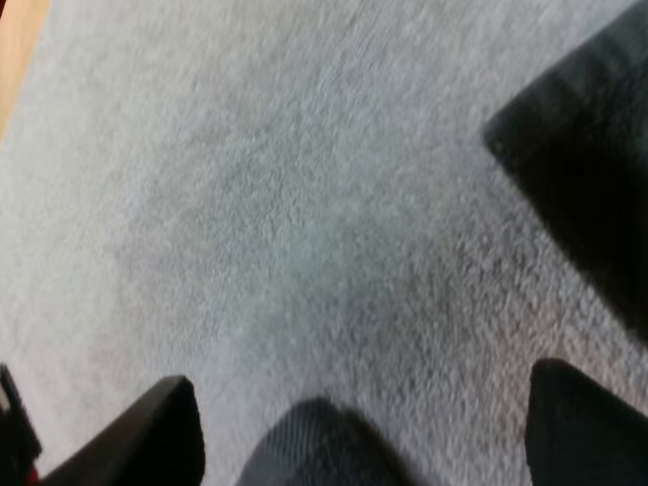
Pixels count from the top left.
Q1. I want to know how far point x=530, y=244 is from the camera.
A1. ~178mm

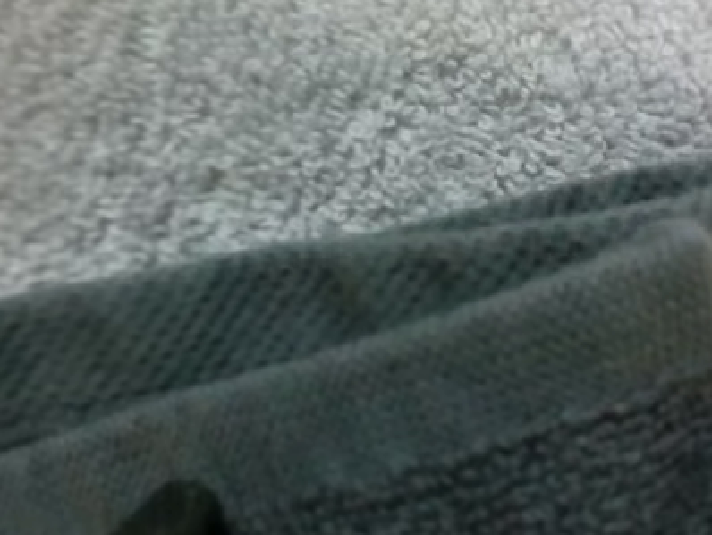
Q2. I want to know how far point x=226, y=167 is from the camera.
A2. ~146mm

